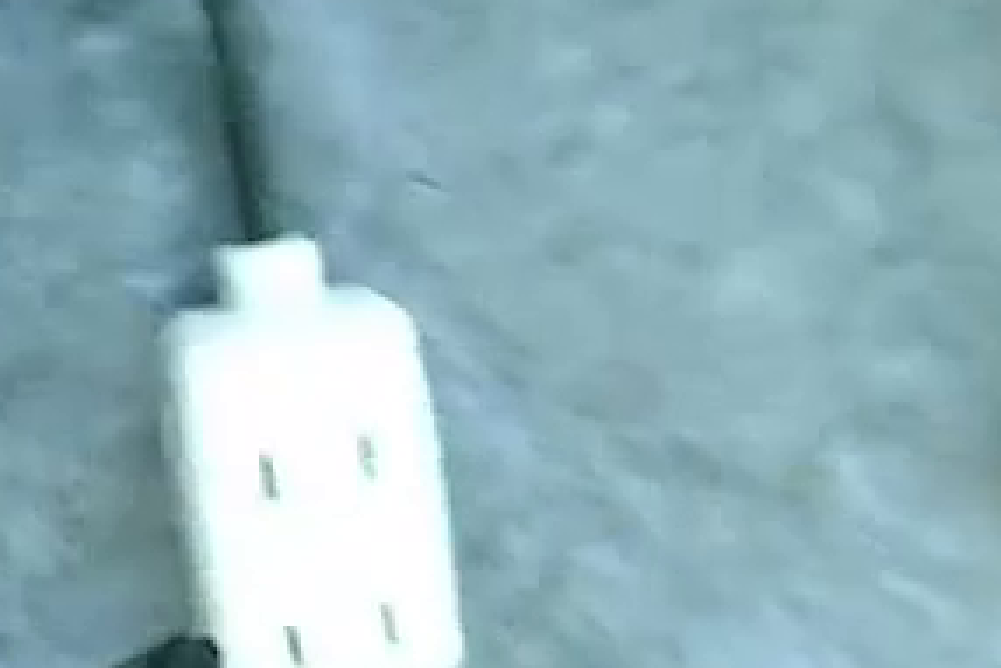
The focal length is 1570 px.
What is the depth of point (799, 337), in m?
0.21
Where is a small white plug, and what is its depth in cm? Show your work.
Pixel: (302, 428)
Edge pixels: (182, 495), (438, 452)
Size in the image = sqrt((438 - 182)**2 + (495 - 452)**2) = 260 px
Physical size ~ 3.2 cm
Depth = focal length * physical size / size in the image = 1570 * 3.2 / 260 = 19.3 cm
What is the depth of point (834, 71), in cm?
20.1
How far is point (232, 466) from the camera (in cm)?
19.1
